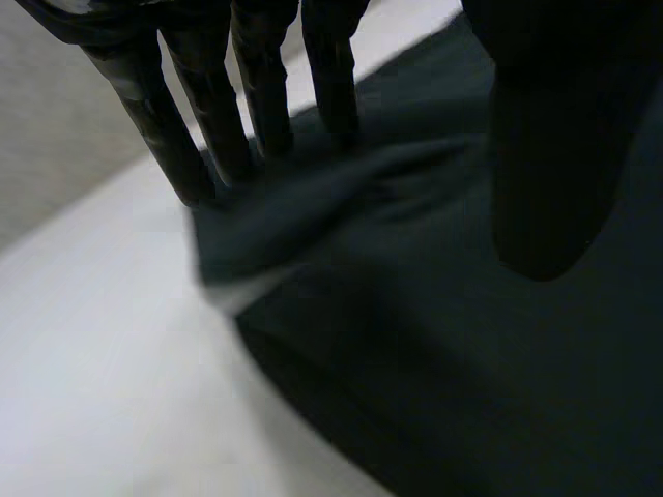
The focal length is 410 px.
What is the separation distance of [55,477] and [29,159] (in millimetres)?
529

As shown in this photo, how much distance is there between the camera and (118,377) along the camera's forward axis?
0.923ft

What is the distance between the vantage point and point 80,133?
24.25 inches

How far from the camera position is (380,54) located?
575 mm

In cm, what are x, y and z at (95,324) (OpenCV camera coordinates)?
(-20.2, 6.2, 34.5)

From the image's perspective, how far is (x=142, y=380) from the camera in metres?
0.268

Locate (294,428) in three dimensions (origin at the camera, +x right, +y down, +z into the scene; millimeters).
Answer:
(-18, 86, 197)

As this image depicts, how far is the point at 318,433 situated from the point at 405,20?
64.1cm

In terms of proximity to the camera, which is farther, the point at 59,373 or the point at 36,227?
the point at 36,227

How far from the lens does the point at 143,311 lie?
0.330 m

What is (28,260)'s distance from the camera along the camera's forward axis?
1.768 feet

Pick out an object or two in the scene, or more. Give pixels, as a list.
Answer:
- cloth (435, 361)

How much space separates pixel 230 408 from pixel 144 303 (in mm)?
159

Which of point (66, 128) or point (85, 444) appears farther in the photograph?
point (66, 128)

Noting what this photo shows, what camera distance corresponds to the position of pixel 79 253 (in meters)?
0.481

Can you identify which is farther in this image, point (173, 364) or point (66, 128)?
point (66, 128)

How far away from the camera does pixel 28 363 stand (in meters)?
0.346

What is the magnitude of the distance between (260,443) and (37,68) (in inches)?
24.79
